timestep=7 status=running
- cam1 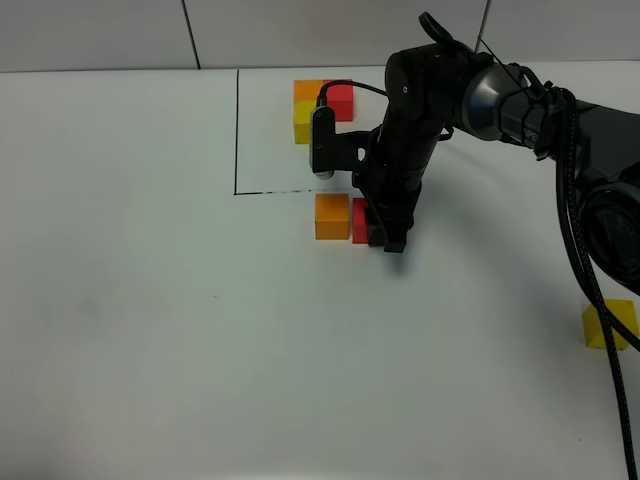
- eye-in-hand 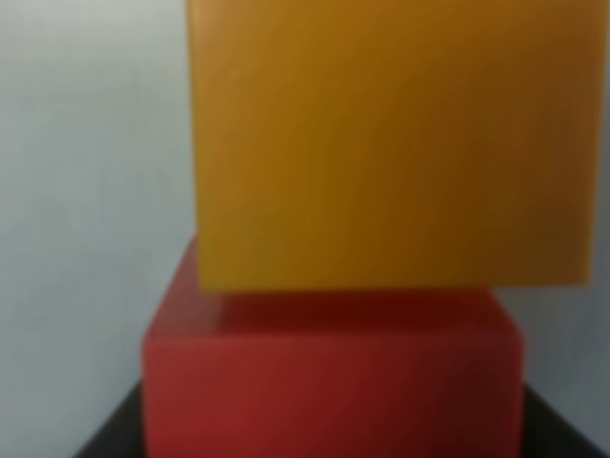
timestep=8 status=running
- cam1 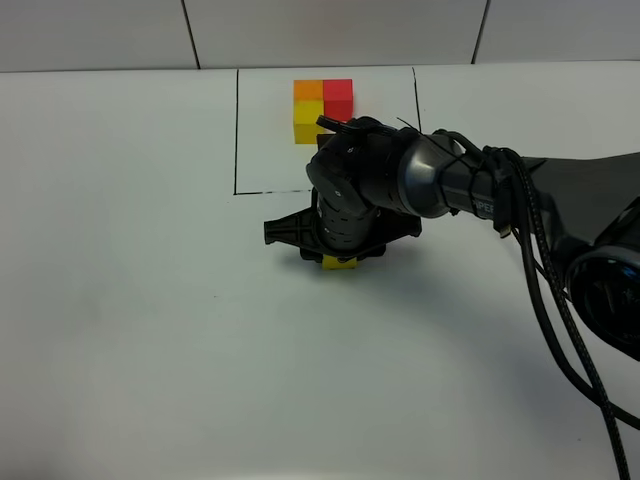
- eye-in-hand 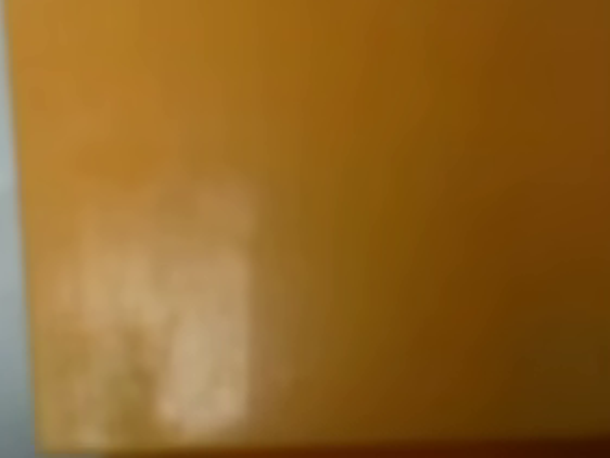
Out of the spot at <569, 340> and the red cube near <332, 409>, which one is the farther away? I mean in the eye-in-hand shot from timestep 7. the spot at <569, 340>
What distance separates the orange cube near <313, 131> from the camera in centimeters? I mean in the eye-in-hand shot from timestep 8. 9.0 centimetres
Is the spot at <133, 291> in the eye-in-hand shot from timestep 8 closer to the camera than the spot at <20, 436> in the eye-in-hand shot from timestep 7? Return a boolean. true
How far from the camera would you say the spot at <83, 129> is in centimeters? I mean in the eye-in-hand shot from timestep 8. 9.1 centimetres
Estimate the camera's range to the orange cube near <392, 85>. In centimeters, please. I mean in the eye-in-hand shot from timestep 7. 7.7 centimetres
